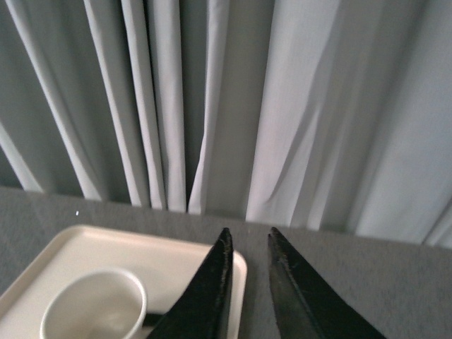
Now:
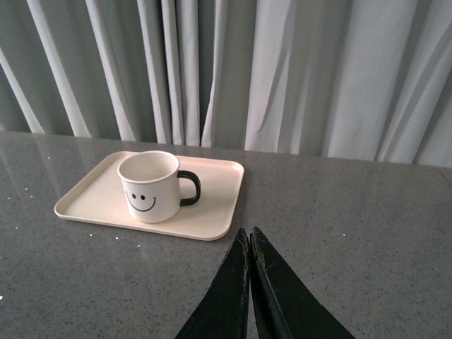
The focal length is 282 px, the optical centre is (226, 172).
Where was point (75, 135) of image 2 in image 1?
[25, 189]
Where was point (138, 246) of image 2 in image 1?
out of view
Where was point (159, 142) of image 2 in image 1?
[134, 203]
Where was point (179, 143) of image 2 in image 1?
[159, 206]
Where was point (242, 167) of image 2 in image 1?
[244, 262]
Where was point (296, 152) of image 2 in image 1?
[316, 228]
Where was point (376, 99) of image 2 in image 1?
[442, 176]
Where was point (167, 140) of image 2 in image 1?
[142, 203]
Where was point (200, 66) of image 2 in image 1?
[185, 114]
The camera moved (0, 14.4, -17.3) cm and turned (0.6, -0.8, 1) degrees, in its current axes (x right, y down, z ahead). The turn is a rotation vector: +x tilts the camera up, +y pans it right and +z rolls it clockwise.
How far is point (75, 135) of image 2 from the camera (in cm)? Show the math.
Match in image 1: (25, 189)
Lens distortion: small
Without the rotation = (25, 189) rotated by (-0.6, 0.8, -1) degrees = (31, 195)
Disparity in y = 195 − 135 = 60 px
Pixels from centre = 195 − 172 = 23 px
Depth = (focal length × move down − pixels from centre × move ahead) ÷ disparity = (282 × 14.4 − 23 × (-17.3)) ÷ 60 = (4060.8 − (-397.9)) ÷ 60 = 4458.7 ÷ 60 = 74.3 cm
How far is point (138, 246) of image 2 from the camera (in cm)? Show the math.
Match in image 1: out of view, so can't triangulate
Depth by eye ≈ 41.6 cm
